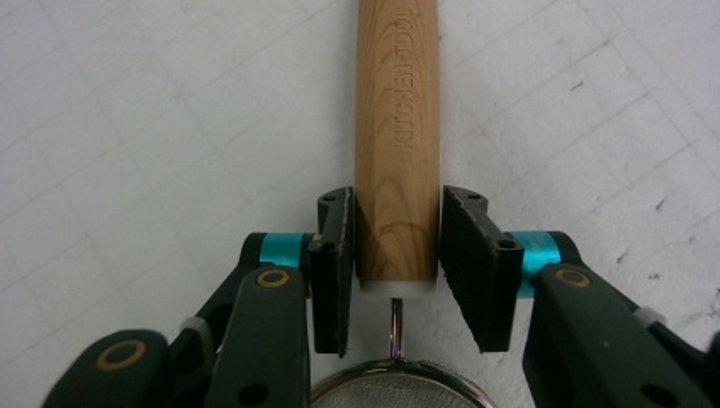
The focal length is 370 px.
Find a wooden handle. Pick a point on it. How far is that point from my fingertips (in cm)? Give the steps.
Where the fingertips would meet: at (388, 232), depth ≈ 11.2 cm
Wooden handle: at (398, 63), depth ≈ 8.7 cm
Ahead = object depth - fingertip depth = 8.7 - 11.2 = -2.5 cm
Right of the fingertips ≈ 0.0 cm
Down from the fingertips ≈ -4.2 cm
Straight-line distance = sqrt(ahead^2 + right^2 + down^2) = sqrt((-2.5)^2 + 0.0^2 + (-4.2)^2) = 4.9 cm
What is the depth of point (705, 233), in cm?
10.3
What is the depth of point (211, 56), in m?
0.116
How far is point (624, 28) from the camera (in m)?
0.110
